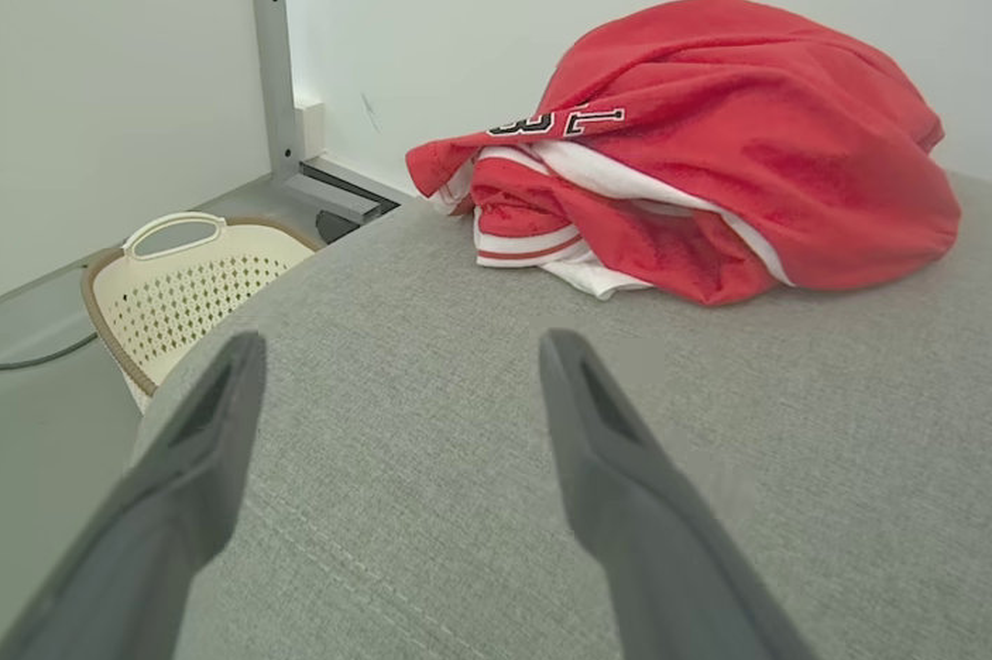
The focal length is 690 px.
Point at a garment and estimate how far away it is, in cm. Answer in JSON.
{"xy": [704, 151], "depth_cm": 29.0}
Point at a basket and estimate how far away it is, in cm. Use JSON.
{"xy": [196, 282], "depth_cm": 82.4}
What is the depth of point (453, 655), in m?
0.22
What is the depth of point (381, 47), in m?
0.93
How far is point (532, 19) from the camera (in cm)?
78.0
